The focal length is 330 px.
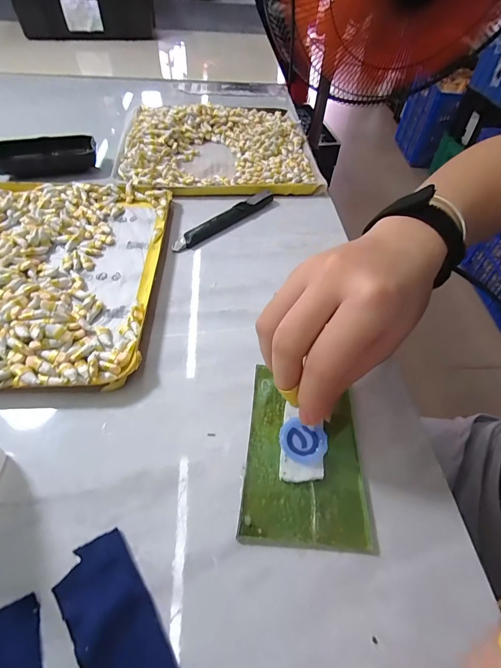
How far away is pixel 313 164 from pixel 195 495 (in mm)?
389

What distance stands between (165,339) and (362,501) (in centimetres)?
16.7

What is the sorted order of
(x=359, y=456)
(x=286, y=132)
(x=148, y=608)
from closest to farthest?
(x=148, y=608)
(x=359, y=456)
(x=286, y=132)

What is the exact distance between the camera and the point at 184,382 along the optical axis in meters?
0.228

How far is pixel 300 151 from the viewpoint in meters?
0.432

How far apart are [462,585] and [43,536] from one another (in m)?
0.211

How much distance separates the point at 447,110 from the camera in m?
1.747

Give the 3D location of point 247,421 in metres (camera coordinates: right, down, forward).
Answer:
(-0.002, 0.056, 0.213)

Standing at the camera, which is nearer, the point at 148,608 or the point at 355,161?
the point at 148,608

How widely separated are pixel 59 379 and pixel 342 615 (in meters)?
0.204

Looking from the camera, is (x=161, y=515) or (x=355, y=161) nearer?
(x=161, y=515)

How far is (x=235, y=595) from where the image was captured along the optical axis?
0.521ft

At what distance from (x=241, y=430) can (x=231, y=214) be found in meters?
0.226

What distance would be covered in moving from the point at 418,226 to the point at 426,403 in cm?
110.7

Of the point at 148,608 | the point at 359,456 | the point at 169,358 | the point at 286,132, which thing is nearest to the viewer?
the point at 148,608

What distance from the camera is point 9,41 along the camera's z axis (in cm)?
67.6

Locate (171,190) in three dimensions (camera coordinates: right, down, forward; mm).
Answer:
(-86, -156, 361)

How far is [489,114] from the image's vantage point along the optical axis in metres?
1.403

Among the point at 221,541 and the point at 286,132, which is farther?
the point at 286,132

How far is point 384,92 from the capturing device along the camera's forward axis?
699 mm

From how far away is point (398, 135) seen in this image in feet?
6.648

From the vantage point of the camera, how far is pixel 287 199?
1.247ft

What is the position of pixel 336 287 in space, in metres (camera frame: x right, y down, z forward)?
(0.040, -0.022, 0.156)
